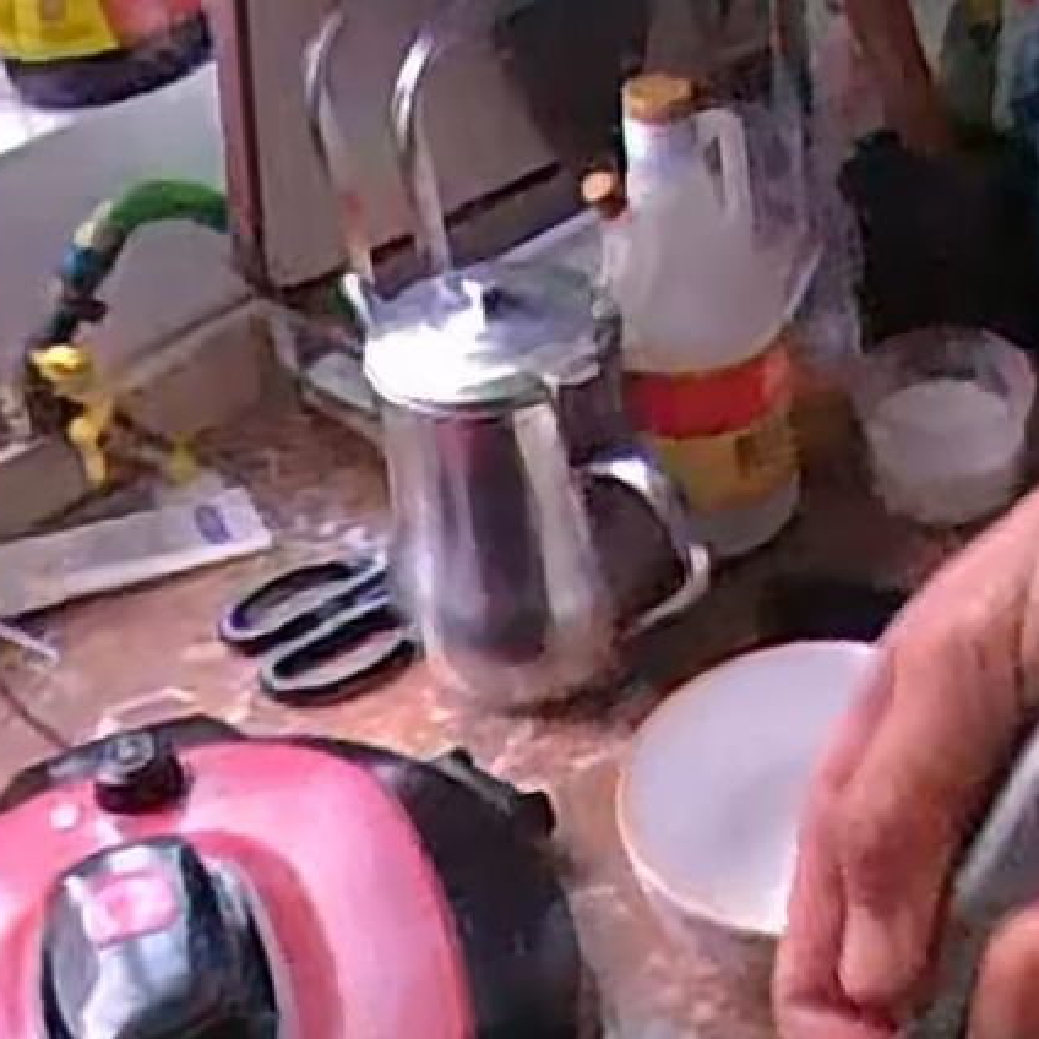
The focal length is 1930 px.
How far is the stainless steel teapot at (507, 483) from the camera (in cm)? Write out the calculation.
Endpoints: (501, 258), (568, 697)
Physical size ≈ 17.8 cm
Apparent size = sqrt((568 - 501)^2 + (697 - 258)^2) = 444 px
Depth = focal length * physical size / apparent size = 1930 * 17.8 / 444 = 77.4 cm
